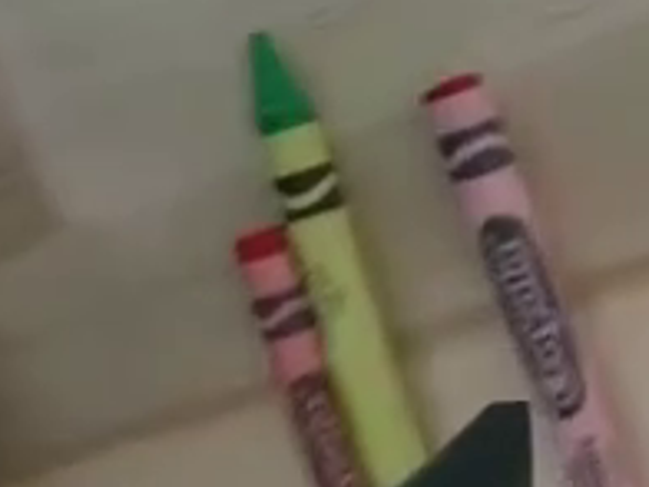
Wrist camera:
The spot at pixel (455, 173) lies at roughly 14.5 centimetres from the camera.
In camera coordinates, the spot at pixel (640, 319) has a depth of 14.3 centimetres.
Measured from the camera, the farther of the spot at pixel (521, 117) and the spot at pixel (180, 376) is the spot at pixel (180, 376).
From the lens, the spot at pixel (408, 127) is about 14.7 centimetres away.
